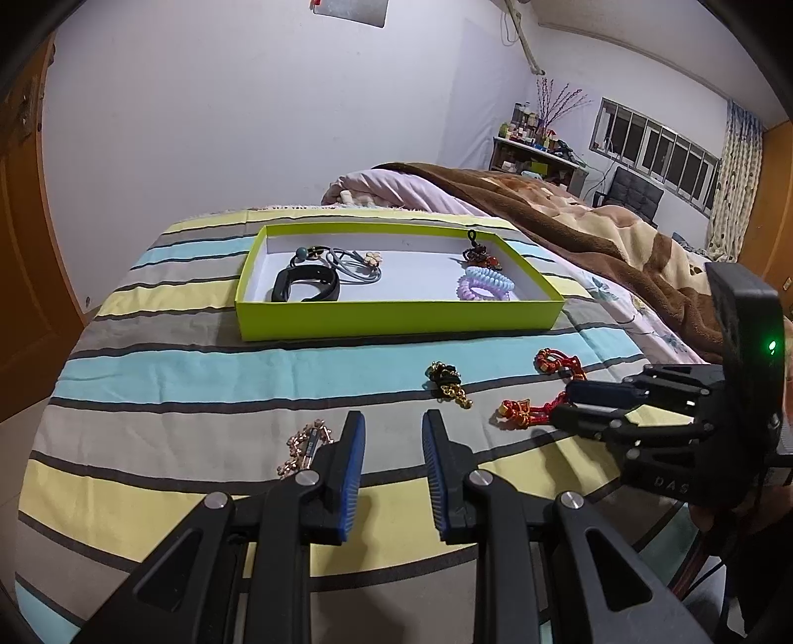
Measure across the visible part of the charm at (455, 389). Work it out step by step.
True size ≈ 4.0 cm
Opposite edges: (433, 362), (470, 408)
Size in pixels = √((470 - 433)² + (408 - 362)²) = 59 px
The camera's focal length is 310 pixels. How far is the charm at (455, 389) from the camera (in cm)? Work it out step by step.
Depth = focal length · true size / size in pixels = 310 · 4.0 / 59 = 21.0 cm
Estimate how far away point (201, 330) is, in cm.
20.5
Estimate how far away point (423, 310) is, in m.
0.217
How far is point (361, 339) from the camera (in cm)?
22.3
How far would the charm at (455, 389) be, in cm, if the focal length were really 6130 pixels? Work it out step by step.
Depth = focal length · true size / size in pixels = 6130 · 4.0 / 59 = 415.6 cm
